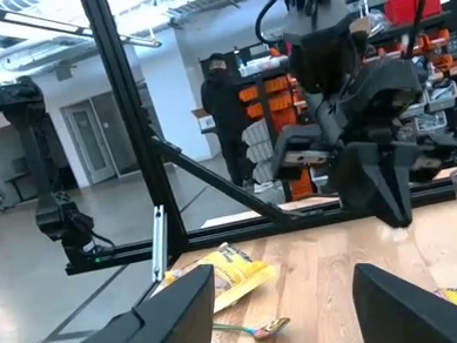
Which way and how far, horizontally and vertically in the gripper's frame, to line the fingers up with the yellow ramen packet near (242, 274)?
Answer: left by 0.016 metres, then down by 0.206 metres
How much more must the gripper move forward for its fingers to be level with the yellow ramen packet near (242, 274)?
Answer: 0.364 metres
